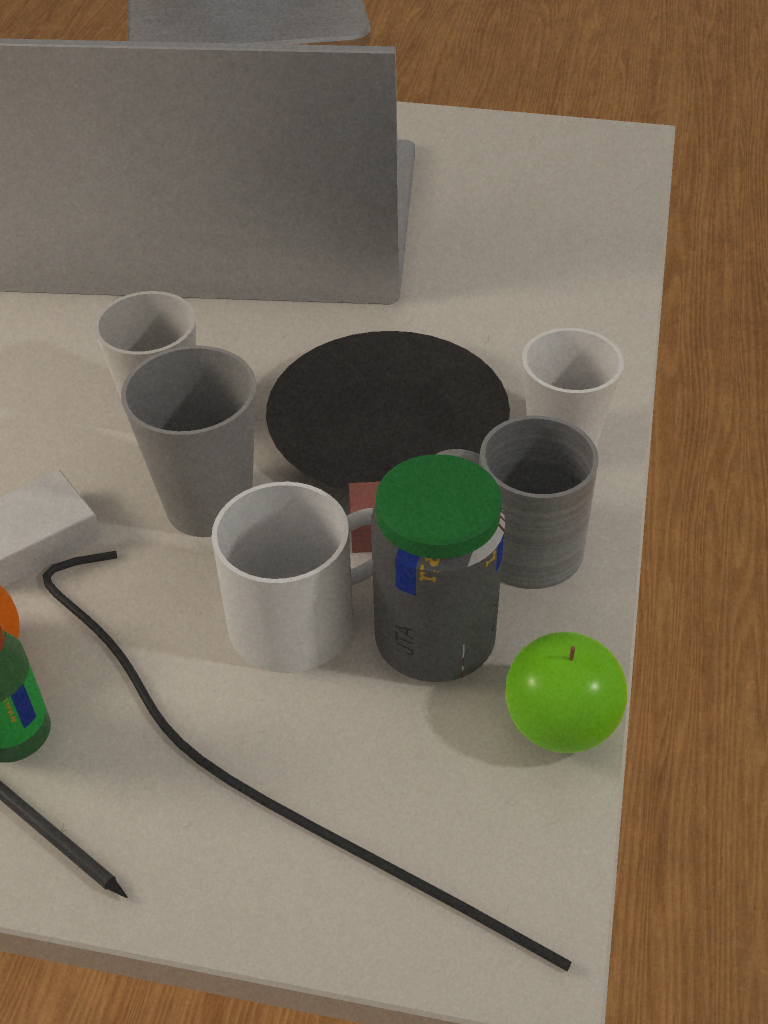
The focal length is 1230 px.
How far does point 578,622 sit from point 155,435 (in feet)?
0.94

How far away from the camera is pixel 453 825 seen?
2.215ft

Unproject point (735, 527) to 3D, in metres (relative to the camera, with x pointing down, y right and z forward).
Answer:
(0.025, 0.571, 1.993)

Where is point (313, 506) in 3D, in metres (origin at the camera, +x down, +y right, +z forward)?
(-0.003, -0.043, 0.744)

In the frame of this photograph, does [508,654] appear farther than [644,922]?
No

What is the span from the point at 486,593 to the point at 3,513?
1.091ft

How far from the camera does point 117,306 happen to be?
33.91 inches

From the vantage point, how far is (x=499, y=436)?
0.77m

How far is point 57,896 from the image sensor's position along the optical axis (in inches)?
25.60

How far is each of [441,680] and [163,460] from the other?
0.22 metres

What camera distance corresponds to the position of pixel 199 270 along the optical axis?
3.210ft

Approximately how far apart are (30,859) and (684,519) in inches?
59.67

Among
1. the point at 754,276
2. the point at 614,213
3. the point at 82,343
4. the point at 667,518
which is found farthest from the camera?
the point at 754,276

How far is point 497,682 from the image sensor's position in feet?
2.43

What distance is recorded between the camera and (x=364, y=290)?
3.223ft

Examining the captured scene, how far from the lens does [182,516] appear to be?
0.81 metres

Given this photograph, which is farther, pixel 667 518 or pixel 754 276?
pixel 754 276
